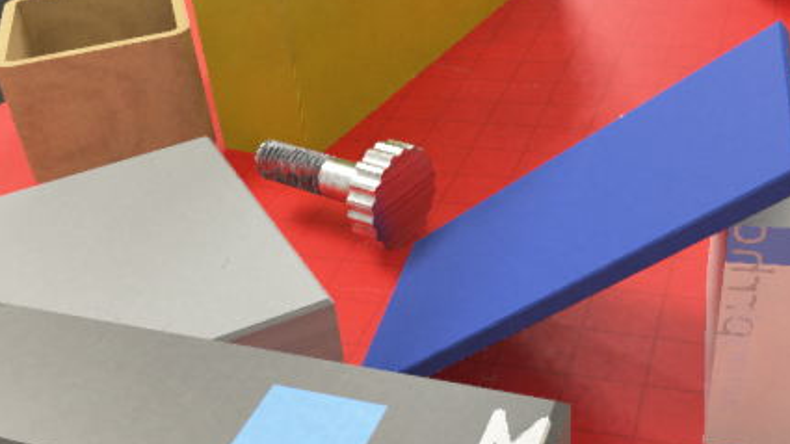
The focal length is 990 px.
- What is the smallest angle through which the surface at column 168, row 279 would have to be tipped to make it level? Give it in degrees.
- about 0°
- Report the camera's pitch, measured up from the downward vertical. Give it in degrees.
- about 59°
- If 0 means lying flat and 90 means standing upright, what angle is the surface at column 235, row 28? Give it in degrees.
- about 90°
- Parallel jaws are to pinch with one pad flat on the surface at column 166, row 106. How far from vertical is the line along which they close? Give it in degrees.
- about 90°
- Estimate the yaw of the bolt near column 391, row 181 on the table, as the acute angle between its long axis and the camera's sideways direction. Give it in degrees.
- about 37°
